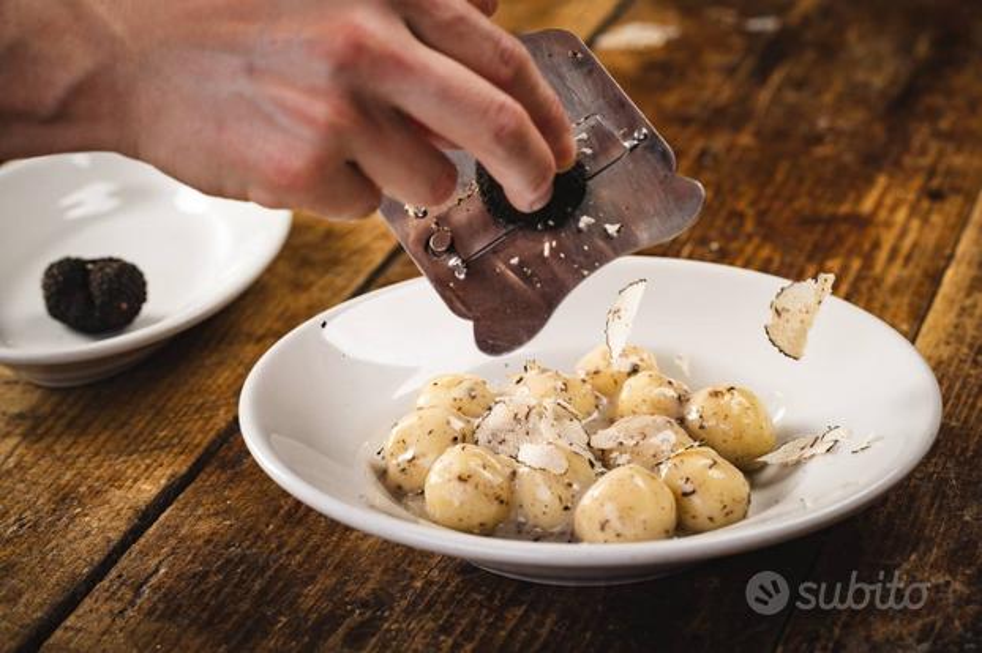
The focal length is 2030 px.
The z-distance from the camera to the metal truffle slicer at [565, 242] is 65.6 centimetres.
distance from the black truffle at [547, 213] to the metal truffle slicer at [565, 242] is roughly 1.1 centimetres
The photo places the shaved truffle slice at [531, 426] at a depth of 64.8 centimetres.
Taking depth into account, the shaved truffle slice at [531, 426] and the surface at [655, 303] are 11.1 centimetres apart.
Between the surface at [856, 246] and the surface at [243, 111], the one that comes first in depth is the surface at [243, 111].
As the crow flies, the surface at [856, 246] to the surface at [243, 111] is 35.2 centimetres.
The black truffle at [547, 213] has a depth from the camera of 65.8 centimetres.
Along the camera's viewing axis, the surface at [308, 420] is 67.9 centimetres out.
